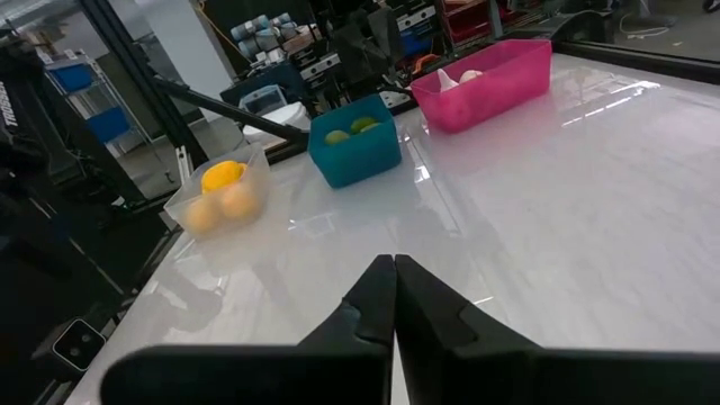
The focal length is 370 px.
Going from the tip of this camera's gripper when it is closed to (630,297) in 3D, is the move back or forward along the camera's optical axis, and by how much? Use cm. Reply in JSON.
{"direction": "forward", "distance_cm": 11.4}

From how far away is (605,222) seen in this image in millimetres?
282

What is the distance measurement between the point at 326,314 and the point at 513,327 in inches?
5.93

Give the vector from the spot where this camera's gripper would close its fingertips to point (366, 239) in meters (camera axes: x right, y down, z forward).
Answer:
(-0.006, 0.018, 0.279)

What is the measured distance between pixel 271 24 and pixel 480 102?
257.4 cm

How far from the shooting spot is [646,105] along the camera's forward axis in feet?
1.312

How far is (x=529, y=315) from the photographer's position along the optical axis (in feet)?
0.783

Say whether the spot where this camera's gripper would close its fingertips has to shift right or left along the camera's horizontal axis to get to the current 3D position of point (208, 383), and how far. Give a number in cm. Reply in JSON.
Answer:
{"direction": "left", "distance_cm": 2.6}

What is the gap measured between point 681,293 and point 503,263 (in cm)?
10.6

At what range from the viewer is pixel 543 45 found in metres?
0.496

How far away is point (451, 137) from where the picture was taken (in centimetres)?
52.4

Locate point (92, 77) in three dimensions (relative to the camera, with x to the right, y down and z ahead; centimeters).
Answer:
(-278.1, -131.2, 373.6)

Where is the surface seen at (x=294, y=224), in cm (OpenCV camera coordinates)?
(-8.9, 2.7, 48.1)

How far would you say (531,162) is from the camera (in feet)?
1.290

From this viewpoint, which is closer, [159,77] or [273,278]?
[273,278]

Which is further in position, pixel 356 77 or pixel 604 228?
pixel 356 77

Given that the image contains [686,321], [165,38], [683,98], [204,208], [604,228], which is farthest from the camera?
[165,38]

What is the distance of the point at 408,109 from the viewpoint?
0.713 m

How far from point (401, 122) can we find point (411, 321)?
0.621 m

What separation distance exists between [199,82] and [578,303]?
4.701 metres

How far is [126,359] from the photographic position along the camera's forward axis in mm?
35

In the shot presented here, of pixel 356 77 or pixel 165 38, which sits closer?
pixel 356 77

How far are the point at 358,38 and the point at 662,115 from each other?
1.067 feet

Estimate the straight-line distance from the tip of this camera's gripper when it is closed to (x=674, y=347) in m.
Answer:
0.184

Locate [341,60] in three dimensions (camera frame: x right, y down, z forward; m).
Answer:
(-0.023, -0.162, 0.412)

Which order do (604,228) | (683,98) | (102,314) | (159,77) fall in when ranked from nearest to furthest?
(604,228) → (683,98) → (102,314) → (159,77)

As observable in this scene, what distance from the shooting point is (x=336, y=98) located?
0.674m
